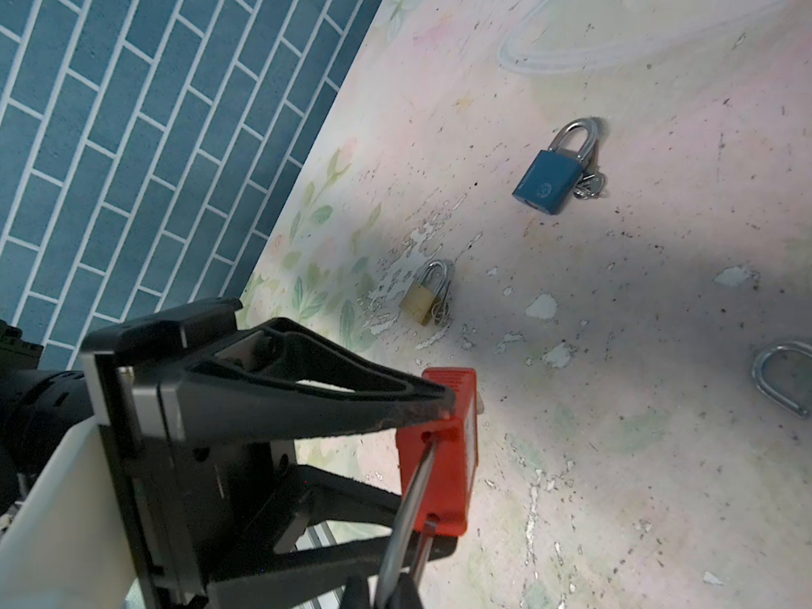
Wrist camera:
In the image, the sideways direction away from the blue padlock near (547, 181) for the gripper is left.
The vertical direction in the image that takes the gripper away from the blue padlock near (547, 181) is down.
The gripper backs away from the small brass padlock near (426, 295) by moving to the left.
